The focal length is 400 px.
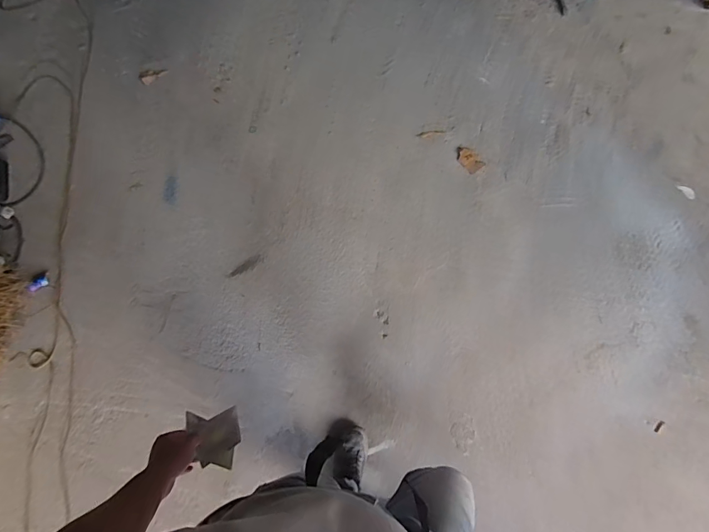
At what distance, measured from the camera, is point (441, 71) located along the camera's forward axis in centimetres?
206.3

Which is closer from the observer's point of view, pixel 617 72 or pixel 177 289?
pixel 177 289

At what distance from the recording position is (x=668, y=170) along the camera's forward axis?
5.934ft

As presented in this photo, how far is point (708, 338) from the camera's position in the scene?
5.143 feet

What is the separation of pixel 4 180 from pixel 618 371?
292.6 cm

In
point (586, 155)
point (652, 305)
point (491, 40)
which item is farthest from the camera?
point (491, 40)

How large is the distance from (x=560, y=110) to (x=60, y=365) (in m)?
2.535

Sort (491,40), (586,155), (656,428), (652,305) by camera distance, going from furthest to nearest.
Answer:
(491,40) > (586,155) > (652,305) > (656,428)

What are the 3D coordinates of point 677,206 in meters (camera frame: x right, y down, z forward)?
(1.408, -0.258, 1.738)

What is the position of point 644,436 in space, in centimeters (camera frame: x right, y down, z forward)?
(103.7, 60.8, 144.5)

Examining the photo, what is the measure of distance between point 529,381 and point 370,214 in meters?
0.935

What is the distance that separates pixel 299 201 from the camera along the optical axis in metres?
1.852

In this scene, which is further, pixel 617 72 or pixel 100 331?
pixel 617 72

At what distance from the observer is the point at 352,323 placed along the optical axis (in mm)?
1631

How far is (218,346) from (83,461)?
2.048 ft

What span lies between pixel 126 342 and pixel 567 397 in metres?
1.742

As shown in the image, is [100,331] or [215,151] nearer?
[100,331]

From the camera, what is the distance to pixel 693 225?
171.9 cm

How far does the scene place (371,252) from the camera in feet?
5.792

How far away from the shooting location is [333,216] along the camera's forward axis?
5.937 feet

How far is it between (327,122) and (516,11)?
1279 mm

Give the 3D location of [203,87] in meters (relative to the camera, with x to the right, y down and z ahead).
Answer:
(-0.832, -0.984, 2.176)

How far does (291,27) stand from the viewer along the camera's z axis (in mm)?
2234
